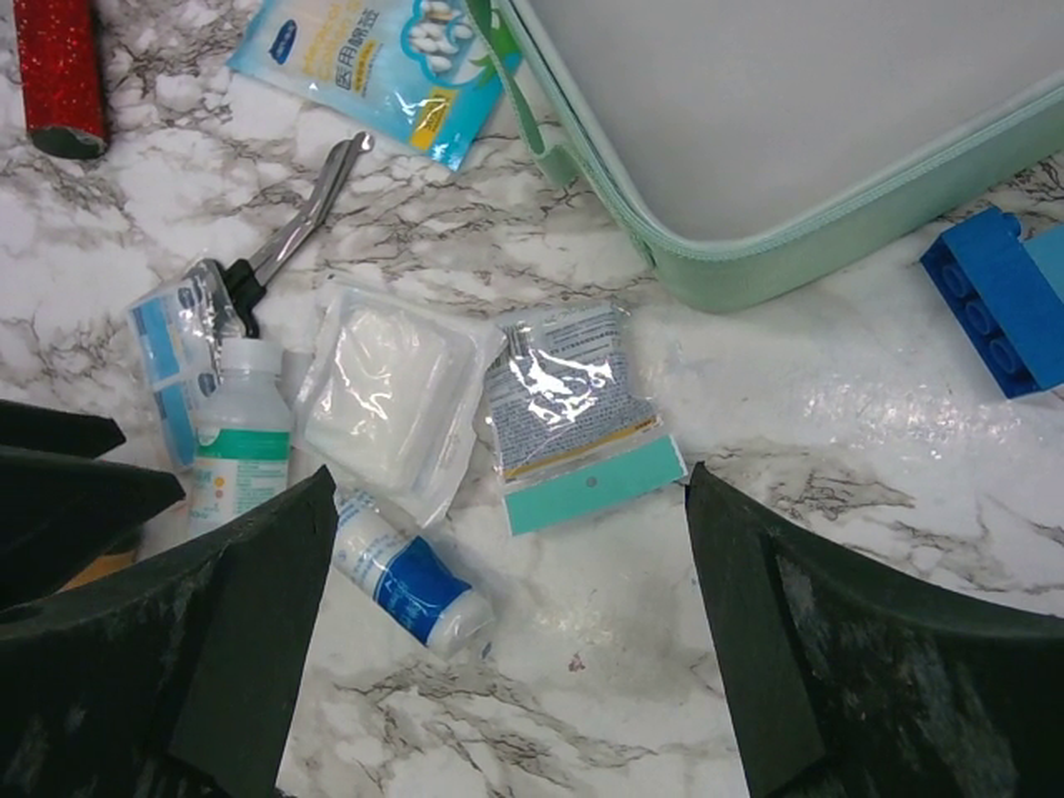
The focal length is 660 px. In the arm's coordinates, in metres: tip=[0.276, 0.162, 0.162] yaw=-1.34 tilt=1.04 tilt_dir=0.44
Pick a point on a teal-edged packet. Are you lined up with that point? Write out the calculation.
Teal-edged packet: pixel (582, 444)
Going straight down, the gripper lands at: (624, 487)
Error right in the image ~ -0.018 m
Error up in the image ~ 0.019 m
Image right, in the arm's axes = (cos(yaw), sin(yaw)) = (cos(-1.34), sin(-1.34)) = (0.229, -0.973)
Image up, in the arm's axes = (-sin(yaw), cos(yaw)) = (0.973, 0.229)
Move = error right * image right + error up * image up = -0.018 * (0.229, -0.973) + 0.019 * (0.973, 0.229) = (0.014, 0.022) m
Target = tip + move = (0.276, 0.162) + (0.014, 0.022) = (0.290, 0.184) m
Length of the move = sqrt(0.014**2 + 0.022**2) = 0.026 m
Lined up (within 0.02 m)? 0.026 >= 0.02, so no
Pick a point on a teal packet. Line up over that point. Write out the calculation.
Teal packet: pixel (401, 65)
Going straight down, the gripper lands at: (624, 487)
Error right in the image ~ -0.108 m
Error up in the image ~ 0.211 m
Image right, in the arm's axes = (cos(yaw), sin(yaw)) = (cos(-1.34), sin(-1.34)) = (0.229, -0.973)
Image up, in the arm's axes = (-sin(yaw), cos(yaw)) = (0.973, 0.229)
Move = error right * image right + error up * image up = -0.108 * (0.229, -0.973) + 0.211 * (0.973, 0.229) = (0.181, 0.153) m
Target = tip + move = (0.276, 0.162) + (0.181, 0.153) = (0.457, 0.315) m
Length of the move = sqrt(0.181**2 + 0.153**2) = 0.237 m
Lined up to begin with (within 0.02 m)? 0.237 >= 0.02, so no
